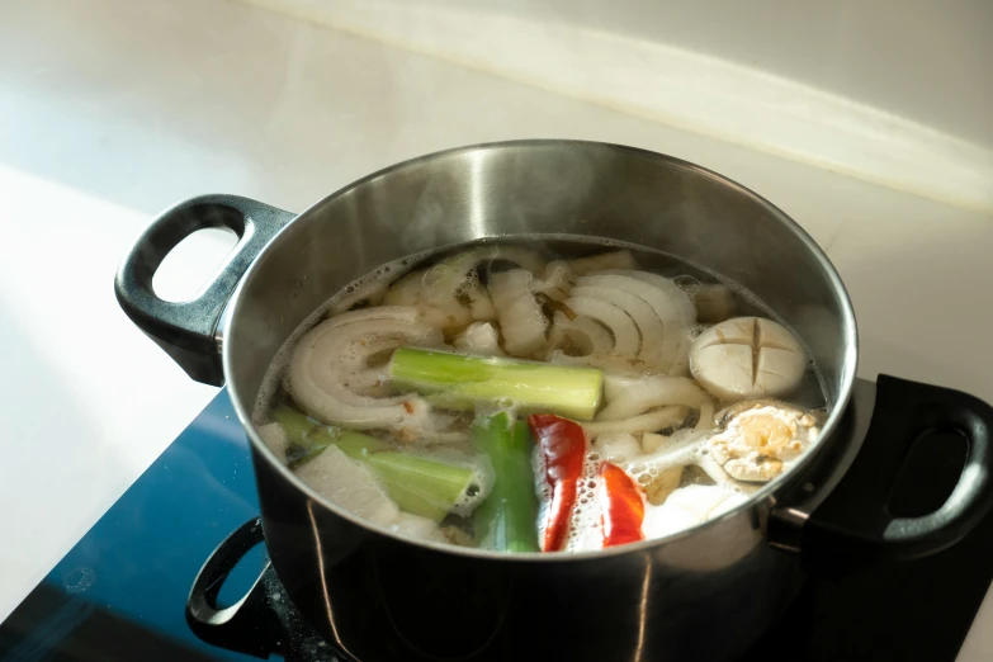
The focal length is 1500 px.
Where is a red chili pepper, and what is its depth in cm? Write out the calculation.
Position in the image: (558, 471)
Edges: (558, 416), (559, 548)
Span in pixels = sqrt((559 - 558)^2 + (548 - 416)^2) = 132 px
Physical span ≈ 5.4 cm
Depth = focal length * physical span / span in pixels = 1500 * 5.4 / 132 = 61.4 cm
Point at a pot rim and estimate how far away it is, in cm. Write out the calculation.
Position in the image: (590, 554)
Edges: (225, 372), (854, 351)
Span in pixels = sqrt((854 - 225)^2 + (372 - 351)^2) = 629 px
Physical span ≈ 22.2 cm
Depth = focal length * physical span / span in pixels = 1500 * 22.2 / 629 = 52.9 cm
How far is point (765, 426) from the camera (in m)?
0.598
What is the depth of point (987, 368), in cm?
72.4
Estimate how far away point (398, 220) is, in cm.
70.5
